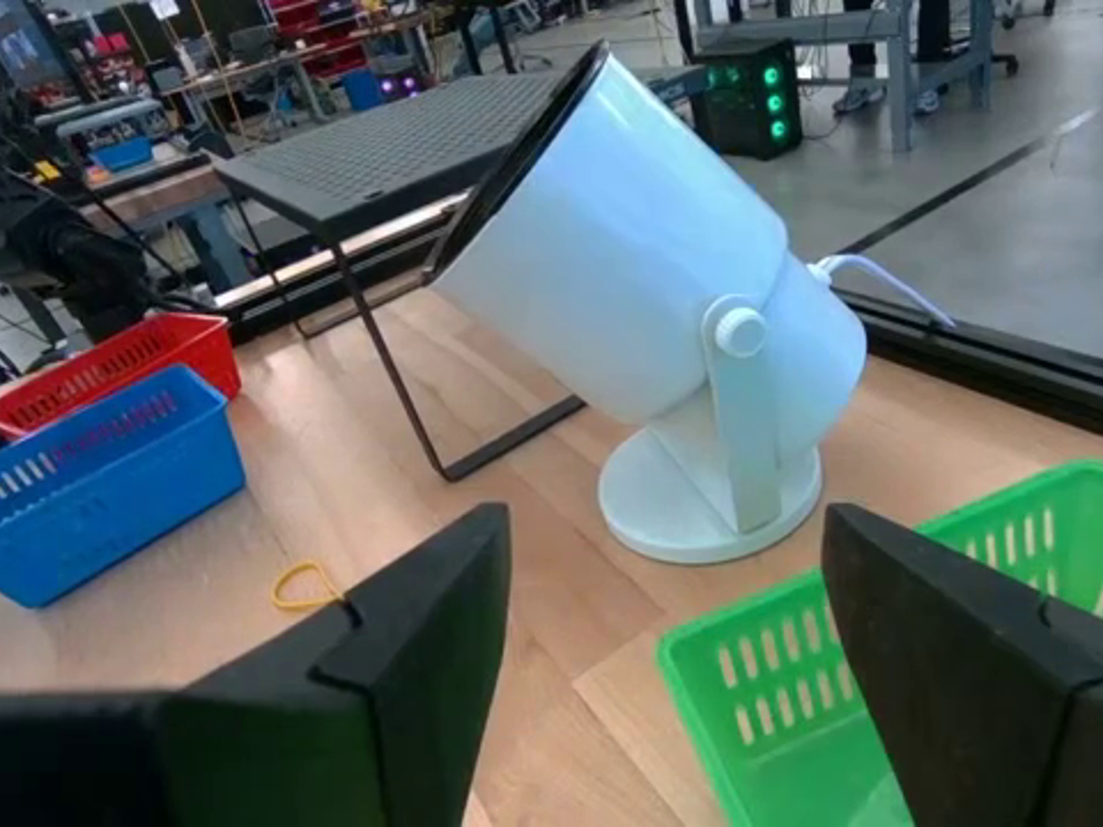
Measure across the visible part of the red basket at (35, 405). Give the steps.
Physical size ≈ 16.0 cm
Edges: (11, 390), (230, 350)
Size in the image = sqrt((230 - 11)^2 + (390 - 350)^2) = 223 px
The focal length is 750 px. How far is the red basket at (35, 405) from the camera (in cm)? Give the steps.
Depth = focal length * physical size / size in the image = 750 * 16.0 / 223 = 53.8 cm
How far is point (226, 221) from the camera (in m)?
2.05
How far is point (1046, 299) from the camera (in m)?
1.84
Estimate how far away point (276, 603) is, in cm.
36.0
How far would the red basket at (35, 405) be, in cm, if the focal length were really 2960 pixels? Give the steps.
Depth = focal length * physical size / size in the image = 2960 * 16.0 / 223 = 212.4 cm
